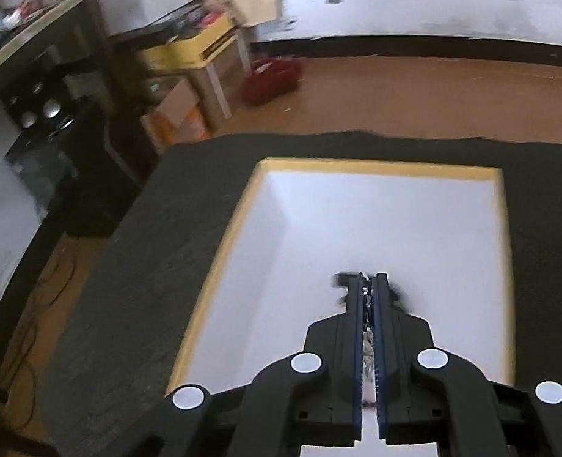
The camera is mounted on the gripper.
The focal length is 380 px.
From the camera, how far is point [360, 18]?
It's roughly 1421 millimeters from the lens.

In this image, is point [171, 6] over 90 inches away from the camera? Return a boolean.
False

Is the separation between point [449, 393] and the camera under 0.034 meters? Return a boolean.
False

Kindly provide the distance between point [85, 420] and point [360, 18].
Around 1653 millimeters, point to point.

